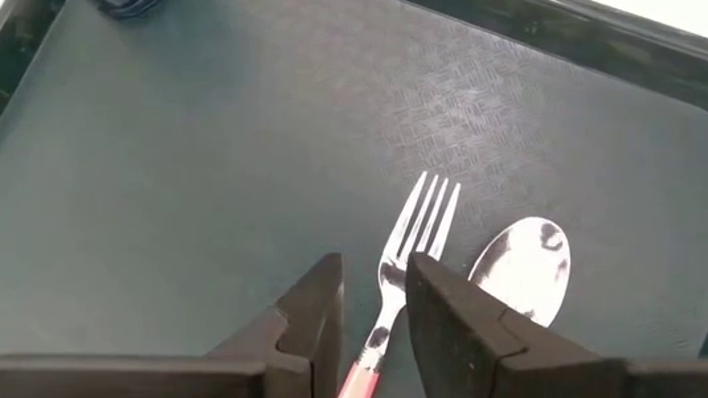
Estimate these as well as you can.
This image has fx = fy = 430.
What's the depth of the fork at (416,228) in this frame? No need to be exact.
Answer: about 22 cm
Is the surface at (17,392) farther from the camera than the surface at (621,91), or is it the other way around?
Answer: the surface at (621,91)
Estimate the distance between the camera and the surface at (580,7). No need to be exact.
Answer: about 21 cm
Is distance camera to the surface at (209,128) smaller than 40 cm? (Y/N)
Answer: Y
